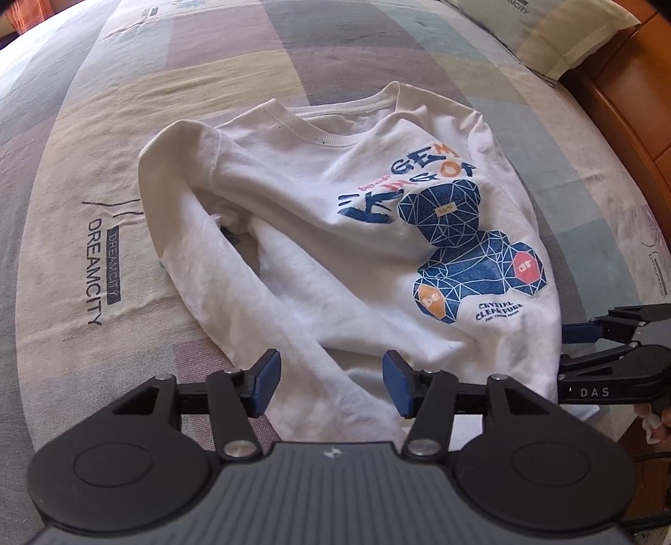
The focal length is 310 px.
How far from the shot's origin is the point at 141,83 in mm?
289

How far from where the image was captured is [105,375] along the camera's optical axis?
18.4 cm

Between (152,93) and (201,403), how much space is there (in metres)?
0.38

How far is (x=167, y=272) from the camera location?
22.2cm

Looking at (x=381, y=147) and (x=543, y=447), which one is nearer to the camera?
(x=543, y=447)

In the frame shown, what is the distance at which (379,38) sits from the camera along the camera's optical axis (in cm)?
39.4

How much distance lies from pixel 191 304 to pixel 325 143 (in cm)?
19.8

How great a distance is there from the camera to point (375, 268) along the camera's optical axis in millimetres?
239

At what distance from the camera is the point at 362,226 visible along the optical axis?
22.5 centimetres

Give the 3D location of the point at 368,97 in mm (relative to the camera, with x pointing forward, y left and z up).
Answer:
(324, -43, 220)

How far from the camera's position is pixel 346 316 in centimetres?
19.2

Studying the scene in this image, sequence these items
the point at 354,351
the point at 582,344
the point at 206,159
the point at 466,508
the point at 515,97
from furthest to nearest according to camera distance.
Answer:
the point at 515,97
the point at 582,344
the point at 206,159
the point at 354,351
the point at 466,508

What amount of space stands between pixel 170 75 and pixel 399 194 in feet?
1.11

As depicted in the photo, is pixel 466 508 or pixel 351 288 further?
pixel 351 288

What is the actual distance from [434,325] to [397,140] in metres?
0.19

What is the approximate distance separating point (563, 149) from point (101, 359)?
2.178 ft

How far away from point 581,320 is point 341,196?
11.82 inches

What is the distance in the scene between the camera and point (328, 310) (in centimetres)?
19.4

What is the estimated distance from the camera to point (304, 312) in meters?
0.20

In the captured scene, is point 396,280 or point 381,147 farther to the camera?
point 381,147

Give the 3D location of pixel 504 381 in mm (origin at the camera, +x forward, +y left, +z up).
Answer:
(87, -56, -32)

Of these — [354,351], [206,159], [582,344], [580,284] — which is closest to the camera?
[354,351]

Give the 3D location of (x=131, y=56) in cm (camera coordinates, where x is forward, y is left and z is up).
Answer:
(30.9, 31.0, 35.0)
